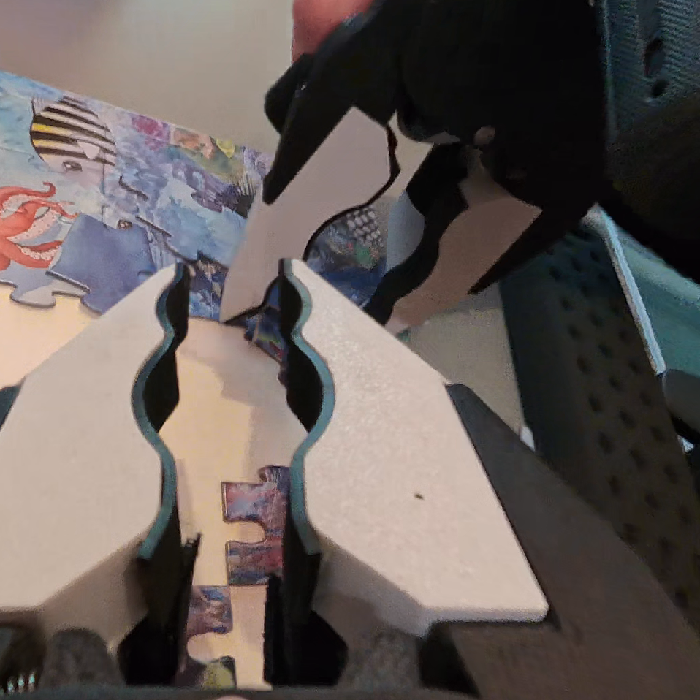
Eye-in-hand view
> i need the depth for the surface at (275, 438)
227 millimetres
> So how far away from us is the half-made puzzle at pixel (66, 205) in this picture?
220 millimetres
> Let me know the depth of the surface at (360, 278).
305 millimetres
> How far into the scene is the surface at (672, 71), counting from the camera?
96 millimetres
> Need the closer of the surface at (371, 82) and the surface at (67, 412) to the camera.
the surface at (67, 412)
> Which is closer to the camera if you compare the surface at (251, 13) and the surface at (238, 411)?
the surface at (238, 411)
